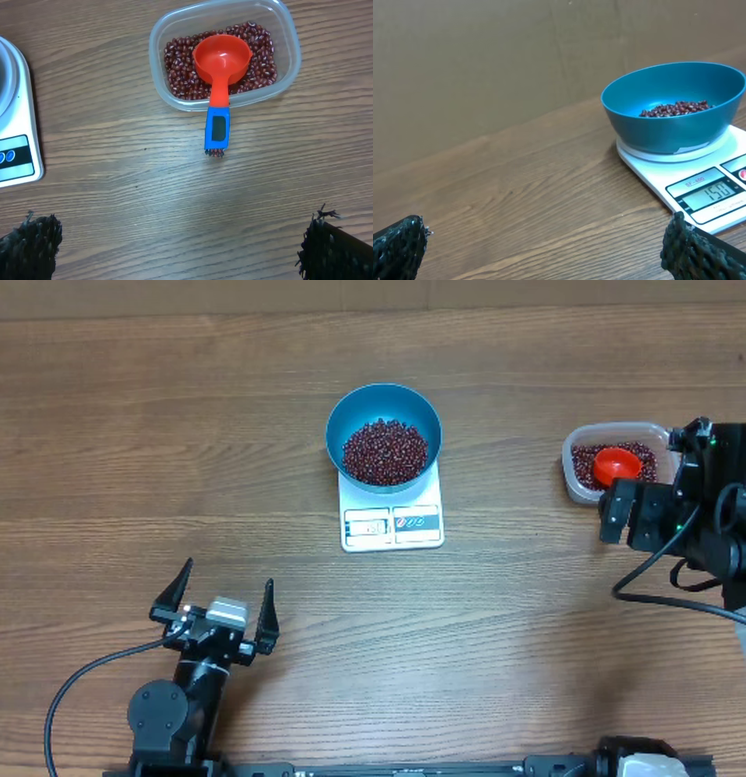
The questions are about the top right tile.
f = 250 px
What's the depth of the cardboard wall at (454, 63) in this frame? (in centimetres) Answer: Approx. 52.9 centimetres.
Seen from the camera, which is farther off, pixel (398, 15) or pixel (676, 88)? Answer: Pixel (398, 15).
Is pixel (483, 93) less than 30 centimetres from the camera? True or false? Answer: False.
